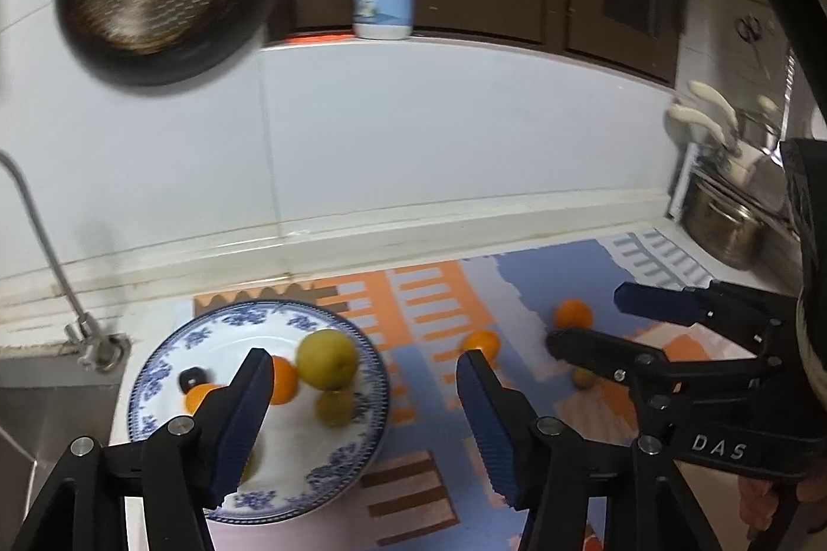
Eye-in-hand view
- the green fruit at <328, 358>_width (cm): 4.7
- the dark fruit at <190, 377> to the plate at <308, 462> dist (cm): 11.8
